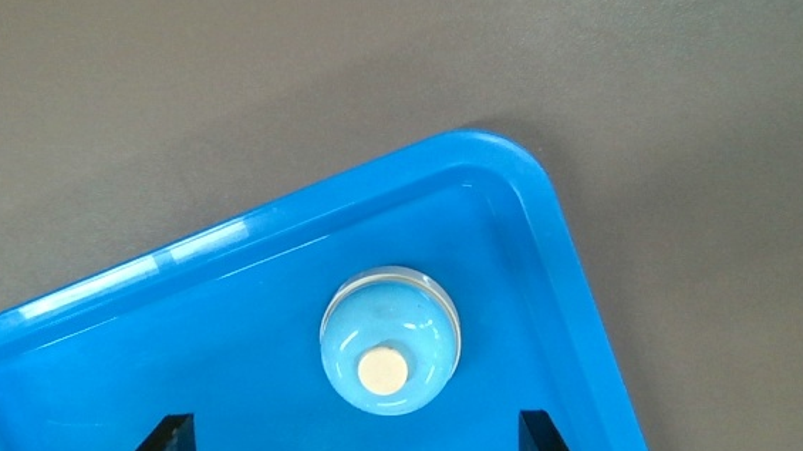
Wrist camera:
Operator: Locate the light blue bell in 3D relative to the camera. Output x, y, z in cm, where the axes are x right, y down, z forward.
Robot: (-0.1, 4.8, 22.1)
